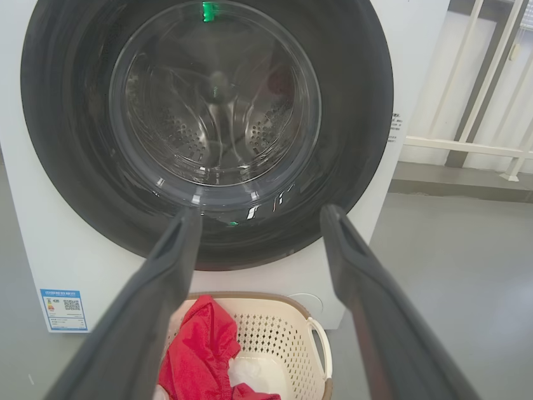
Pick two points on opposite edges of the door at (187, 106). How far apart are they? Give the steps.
True size ≈ 45.9 cm
Edge pixels: (23, 106), (392, 106)
Apparent size = 392 - 23 = 369 px
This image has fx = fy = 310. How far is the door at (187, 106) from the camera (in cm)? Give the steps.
Distance = focal length * true size / apparent size = 310 * 45.9 / 369 = 38.6 cm
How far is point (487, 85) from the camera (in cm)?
143.6
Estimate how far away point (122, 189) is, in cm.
43.6
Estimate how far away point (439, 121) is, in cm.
150.8
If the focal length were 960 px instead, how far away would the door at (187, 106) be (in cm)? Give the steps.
Distance = focal length * true size / apparent size = 960 * 45.9 / 369 = 119.4 cm
